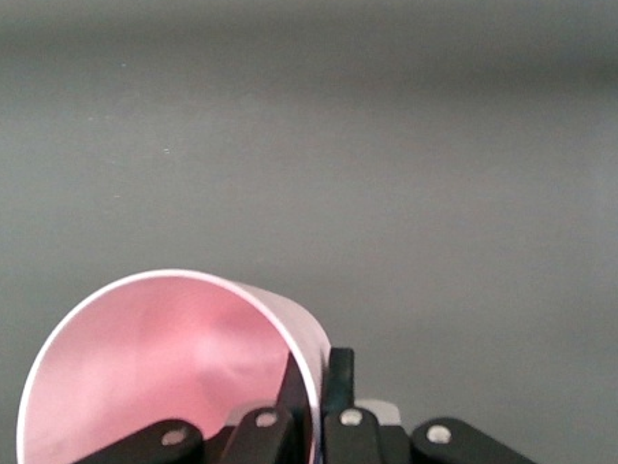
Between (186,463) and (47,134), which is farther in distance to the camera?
(47,134)

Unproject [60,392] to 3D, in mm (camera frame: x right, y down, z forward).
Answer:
(-66, 43, 148)

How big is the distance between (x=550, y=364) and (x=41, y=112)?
0.630 m

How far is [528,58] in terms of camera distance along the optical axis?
1.586ft

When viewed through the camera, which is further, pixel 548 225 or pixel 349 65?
pixel 349 65

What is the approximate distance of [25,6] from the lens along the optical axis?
2.055ft

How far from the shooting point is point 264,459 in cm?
10.5

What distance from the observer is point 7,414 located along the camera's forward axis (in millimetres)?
706

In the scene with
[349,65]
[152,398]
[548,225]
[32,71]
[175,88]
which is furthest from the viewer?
[32,71]

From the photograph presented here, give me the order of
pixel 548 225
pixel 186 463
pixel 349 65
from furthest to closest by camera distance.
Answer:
pixel 349 65
pixel 548 225
pixel 186 463

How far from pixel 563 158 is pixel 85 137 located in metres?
0.524

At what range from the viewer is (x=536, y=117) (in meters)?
0.488

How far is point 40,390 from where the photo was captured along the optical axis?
143 mm

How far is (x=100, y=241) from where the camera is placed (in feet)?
2.090

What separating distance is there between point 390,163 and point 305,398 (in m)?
0.420

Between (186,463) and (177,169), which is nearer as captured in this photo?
(186,463)

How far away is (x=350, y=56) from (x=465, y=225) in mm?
206

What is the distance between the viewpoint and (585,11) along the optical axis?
1.524ft

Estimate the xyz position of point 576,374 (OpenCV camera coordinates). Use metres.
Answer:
(0.262, 0.140, 0.508)

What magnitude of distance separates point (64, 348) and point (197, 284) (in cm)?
4.0

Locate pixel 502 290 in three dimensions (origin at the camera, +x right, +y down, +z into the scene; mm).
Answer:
(193, 58, 518)

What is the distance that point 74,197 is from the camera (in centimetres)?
64.0

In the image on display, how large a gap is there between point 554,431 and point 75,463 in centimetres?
52.7
